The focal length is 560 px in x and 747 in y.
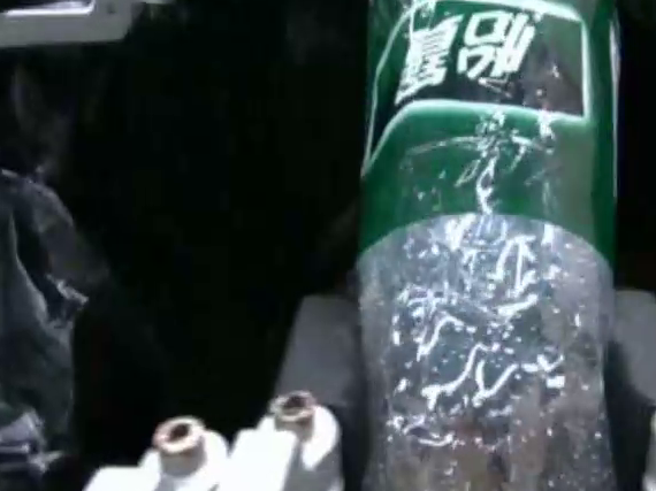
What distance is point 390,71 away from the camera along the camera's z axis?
4.24 inches

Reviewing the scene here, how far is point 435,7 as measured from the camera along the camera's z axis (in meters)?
0.10

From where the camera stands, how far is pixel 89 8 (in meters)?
0.14

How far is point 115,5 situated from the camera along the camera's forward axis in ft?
0.47

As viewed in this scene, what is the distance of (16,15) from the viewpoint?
135mm
